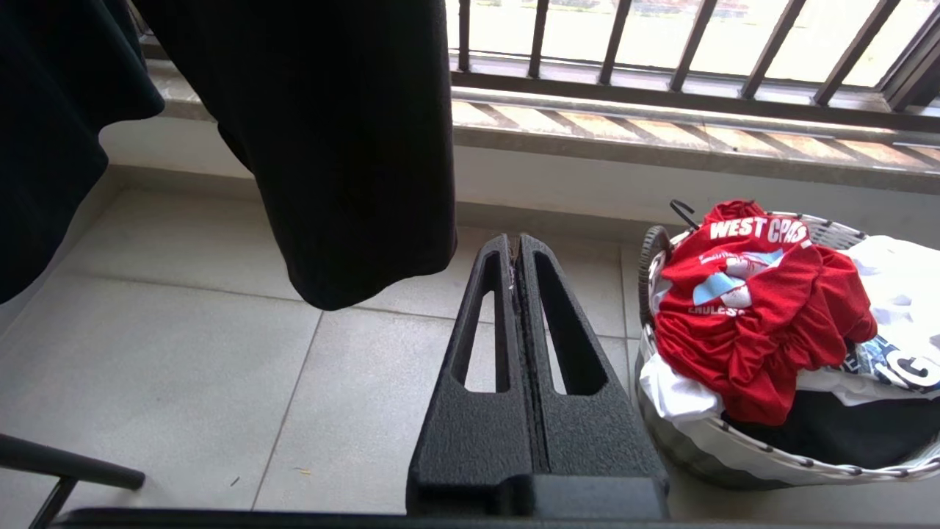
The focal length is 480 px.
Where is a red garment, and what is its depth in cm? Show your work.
Pixel: (765, 303)
Endpoints: (682, 242), (820, 367)
Apparent span = sqrt((820 - 682)**2 + (367 - 242)**2) = 186 px
Real span ~ 20.3 cm
Depth = focal length * real span / apparent span = 480 * 20.3 / 186 = 52.4 cm
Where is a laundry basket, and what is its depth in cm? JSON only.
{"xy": [725, 458], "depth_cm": 55.8}
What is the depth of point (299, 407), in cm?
82.7
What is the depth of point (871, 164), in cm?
80.0
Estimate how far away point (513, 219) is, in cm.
102.7
